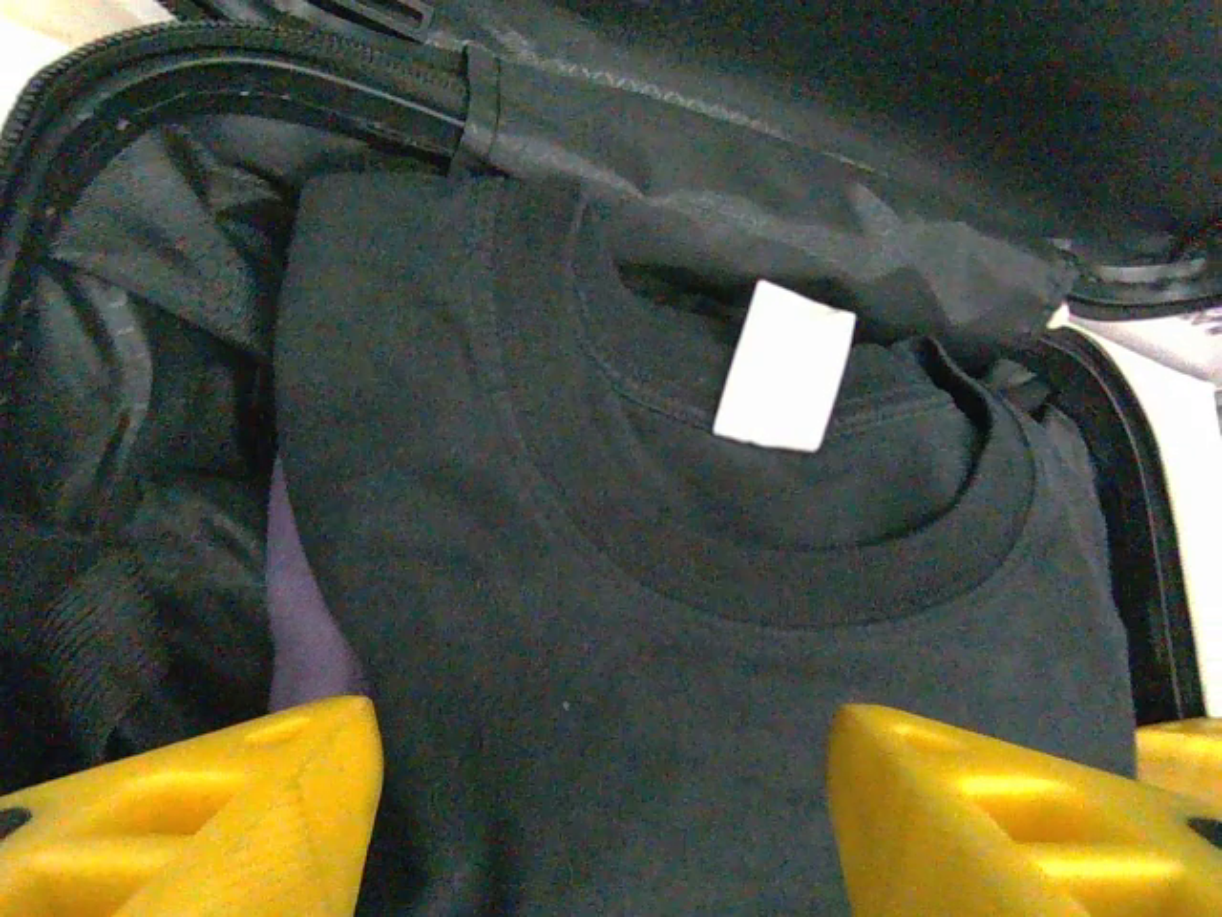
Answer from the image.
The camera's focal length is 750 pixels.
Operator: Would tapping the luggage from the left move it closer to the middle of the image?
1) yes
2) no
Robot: 2)
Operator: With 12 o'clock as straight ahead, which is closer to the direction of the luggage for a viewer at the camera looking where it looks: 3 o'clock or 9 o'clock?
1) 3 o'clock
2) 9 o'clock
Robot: 1)
